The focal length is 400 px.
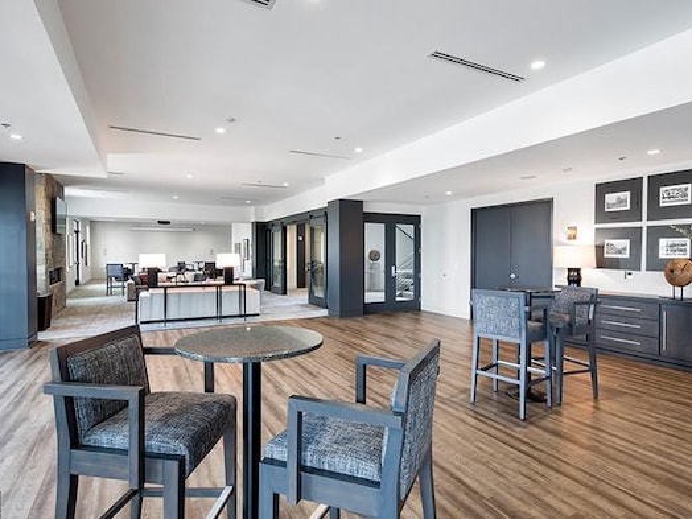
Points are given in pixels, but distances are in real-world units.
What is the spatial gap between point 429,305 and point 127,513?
7866 millimetres

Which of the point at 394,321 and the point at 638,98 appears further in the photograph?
the point at 394,321

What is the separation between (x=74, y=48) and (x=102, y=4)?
73 cm

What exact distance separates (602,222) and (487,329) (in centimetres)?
357

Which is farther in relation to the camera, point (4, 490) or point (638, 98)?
point (638, 98)

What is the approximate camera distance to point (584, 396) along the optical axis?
384cm

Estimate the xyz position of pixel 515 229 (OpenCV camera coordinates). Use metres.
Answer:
(3.07, -0.55, 7.36)

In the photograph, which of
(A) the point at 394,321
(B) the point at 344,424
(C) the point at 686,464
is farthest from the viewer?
(A) the point at 394,321

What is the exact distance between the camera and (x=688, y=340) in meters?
4.67

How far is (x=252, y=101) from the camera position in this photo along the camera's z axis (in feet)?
14.1

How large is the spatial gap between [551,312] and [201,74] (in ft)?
13.2

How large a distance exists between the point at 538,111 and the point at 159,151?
17.3ft

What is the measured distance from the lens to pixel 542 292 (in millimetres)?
3670

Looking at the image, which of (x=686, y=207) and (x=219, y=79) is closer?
(x=219, y=79)

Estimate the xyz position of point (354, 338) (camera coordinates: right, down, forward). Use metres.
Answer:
(0.13, 1.25, 6.39)

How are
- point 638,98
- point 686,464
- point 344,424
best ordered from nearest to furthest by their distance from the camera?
point 344,424, point 686,464, point 638,98

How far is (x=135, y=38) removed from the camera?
9.99ft

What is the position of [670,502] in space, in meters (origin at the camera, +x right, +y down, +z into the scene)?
(1.75, 1.31, 2.21)

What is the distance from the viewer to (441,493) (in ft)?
7.48

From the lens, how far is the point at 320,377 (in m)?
4.40

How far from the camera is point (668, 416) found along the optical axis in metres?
3.37

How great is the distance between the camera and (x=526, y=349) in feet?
11.2

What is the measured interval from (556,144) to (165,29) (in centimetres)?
372
